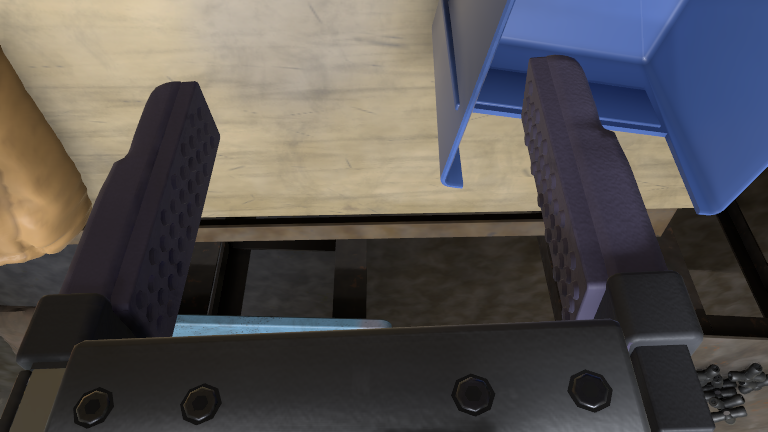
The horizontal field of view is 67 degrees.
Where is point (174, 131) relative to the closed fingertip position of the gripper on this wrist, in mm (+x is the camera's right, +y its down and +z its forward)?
(-37, 9, -14)

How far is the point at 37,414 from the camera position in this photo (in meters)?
0.078

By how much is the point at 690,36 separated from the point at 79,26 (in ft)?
1.177

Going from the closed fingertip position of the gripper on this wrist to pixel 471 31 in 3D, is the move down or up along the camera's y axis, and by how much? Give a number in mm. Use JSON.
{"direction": "up", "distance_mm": 54}

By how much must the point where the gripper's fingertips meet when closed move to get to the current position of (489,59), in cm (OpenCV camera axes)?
(4.5, -3.4, 9.5)

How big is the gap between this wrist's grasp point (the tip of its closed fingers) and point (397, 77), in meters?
0.265

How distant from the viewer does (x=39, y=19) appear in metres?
0.347

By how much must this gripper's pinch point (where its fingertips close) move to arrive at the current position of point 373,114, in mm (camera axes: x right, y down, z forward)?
(-3, -46, 281)

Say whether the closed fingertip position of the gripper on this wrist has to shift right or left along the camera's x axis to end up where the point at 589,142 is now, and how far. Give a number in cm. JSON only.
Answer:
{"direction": "right", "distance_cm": 4.0}

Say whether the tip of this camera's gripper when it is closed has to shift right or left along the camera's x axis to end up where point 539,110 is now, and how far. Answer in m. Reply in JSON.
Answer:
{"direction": "right", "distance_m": 0.034}

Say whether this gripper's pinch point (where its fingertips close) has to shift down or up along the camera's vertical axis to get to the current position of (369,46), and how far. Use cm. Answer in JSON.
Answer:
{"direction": "up", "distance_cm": 8.0}

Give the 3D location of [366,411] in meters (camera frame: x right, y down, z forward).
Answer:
(-0.002, 0.022, 0.066)

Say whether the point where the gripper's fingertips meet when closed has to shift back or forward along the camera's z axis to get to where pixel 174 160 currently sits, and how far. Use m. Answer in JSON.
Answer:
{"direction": "back", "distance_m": 0.018}

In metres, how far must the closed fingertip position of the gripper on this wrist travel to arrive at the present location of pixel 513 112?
0.208

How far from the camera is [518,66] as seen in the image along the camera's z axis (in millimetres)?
345

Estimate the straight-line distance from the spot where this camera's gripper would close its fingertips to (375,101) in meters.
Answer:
0.277

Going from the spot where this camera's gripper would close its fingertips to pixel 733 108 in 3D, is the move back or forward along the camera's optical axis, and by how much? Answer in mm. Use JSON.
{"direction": "forward", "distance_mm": 166}

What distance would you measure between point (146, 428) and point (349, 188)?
0.407 meters

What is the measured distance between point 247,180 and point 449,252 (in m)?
0.831

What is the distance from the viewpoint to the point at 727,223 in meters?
1.103
